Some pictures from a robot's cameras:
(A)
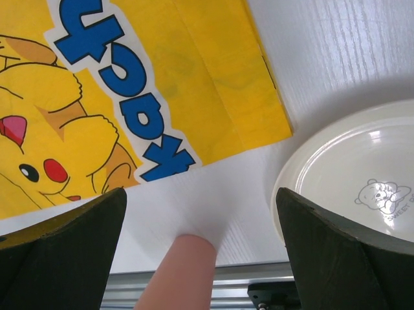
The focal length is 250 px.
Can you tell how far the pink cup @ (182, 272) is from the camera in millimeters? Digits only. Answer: 275
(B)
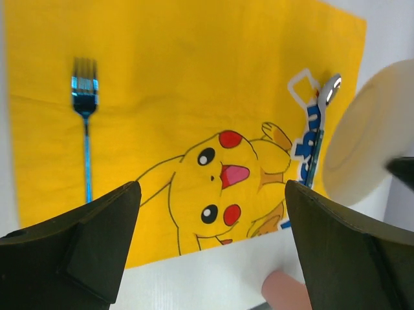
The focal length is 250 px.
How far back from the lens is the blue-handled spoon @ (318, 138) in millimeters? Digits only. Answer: 459
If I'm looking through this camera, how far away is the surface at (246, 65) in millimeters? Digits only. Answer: 351
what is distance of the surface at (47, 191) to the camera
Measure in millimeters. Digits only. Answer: 258
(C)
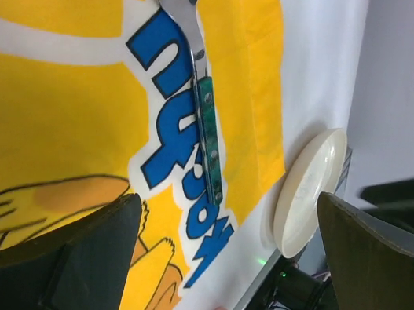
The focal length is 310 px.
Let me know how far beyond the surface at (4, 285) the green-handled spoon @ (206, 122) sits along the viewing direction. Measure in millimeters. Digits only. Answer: 142
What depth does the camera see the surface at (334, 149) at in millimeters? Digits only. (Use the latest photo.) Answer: 443
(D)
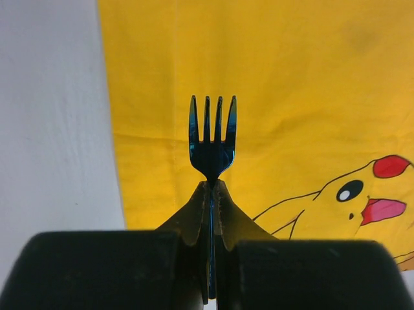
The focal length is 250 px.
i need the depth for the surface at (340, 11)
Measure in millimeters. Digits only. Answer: 168
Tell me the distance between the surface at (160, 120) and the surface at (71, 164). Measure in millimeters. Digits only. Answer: 74
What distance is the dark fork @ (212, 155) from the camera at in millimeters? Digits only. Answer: 131
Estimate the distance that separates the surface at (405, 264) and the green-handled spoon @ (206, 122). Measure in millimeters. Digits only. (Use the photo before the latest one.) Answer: 151
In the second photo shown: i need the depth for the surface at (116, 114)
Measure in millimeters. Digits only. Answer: 278
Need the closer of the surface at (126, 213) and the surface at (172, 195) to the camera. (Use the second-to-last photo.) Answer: surface at (126, 213)
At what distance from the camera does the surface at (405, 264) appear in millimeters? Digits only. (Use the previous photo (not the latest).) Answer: 70
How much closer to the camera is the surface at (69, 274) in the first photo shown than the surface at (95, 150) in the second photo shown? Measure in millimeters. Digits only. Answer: 187
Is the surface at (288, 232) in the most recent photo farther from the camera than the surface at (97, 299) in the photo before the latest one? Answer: yes
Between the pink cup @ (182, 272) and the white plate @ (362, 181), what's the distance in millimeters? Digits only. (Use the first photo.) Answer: 201
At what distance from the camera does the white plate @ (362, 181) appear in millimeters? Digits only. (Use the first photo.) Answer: 221
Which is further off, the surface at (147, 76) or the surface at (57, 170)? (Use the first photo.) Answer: surface at (57, 170)
